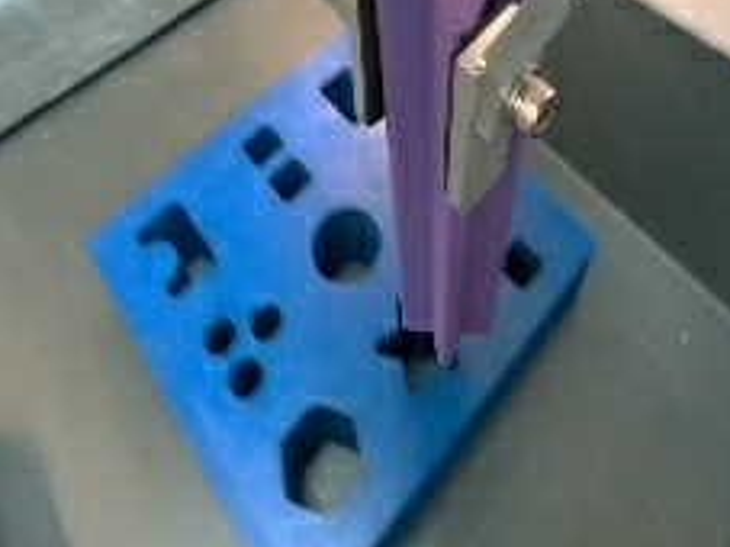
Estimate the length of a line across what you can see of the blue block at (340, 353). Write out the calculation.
Actual size ≈ 23.6 cm
Edges: (137, 198), (461, 446)
Size in the image = √((461 − 137)² + (446 − 198)²) = 408 px
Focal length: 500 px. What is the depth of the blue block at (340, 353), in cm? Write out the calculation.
Depth = focal length × actual size ÷ size in the image = 500 × 23.6 ÷ 408 = 28.9 cm
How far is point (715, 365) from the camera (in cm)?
31.7
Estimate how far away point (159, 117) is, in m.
0.430
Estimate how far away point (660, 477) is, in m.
0.289
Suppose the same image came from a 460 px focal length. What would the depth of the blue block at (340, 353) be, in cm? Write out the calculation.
Depth = focal length × actual size ÷ size in the image = 460 × 23.6 ÷ 408 = 26.6 cm
